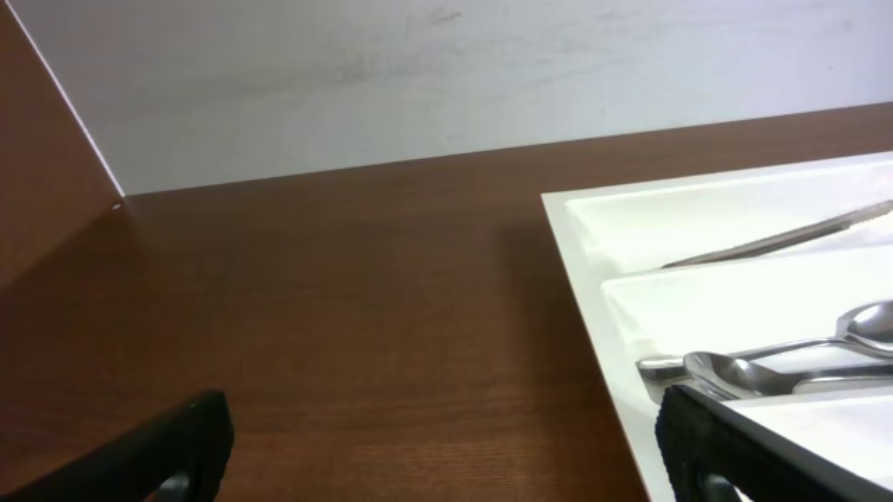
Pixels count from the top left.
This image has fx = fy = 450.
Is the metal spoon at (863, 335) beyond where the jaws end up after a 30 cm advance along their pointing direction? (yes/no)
No
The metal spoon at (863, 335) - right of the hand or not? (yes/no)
Yes
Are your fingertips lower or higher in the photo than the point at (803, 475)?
Higher
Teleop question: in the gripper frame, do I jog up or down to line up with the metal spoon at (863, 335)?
Down
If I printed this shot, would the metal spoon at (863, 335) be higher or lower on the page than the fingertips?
Higher
